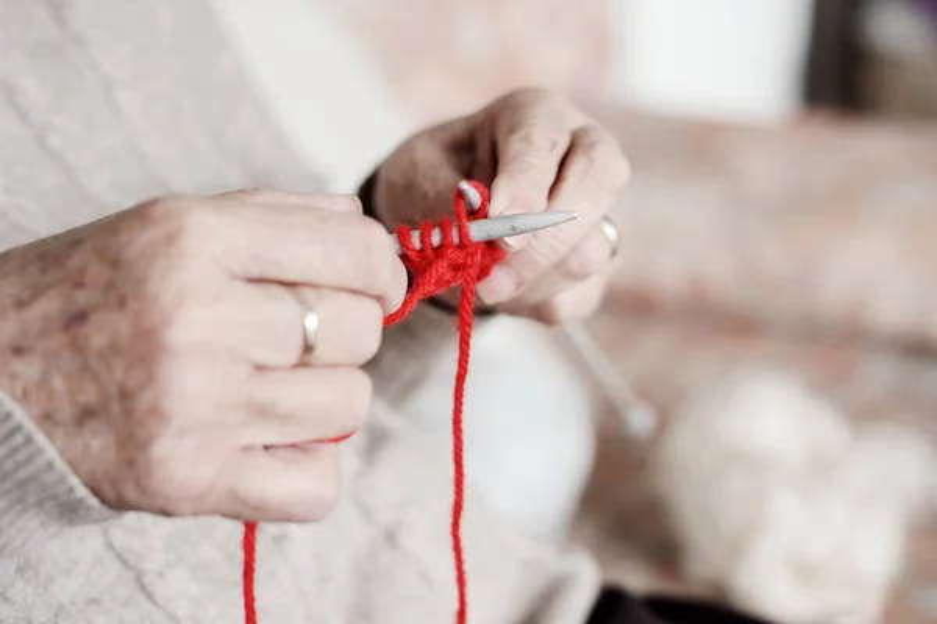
Operator: In the real world, how long is the ring on finger near x=308, y=331?
Robot: around 0.020m
Operator: Depth estimate for the ring on finger near x=308, y=331, please.
Robot: around 0.567m
